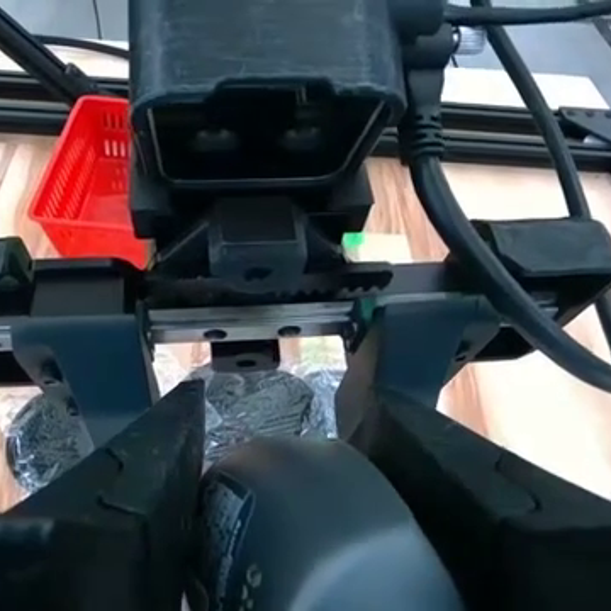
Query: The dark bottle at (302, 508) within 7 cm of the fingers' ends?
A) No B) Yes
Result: B) Yes
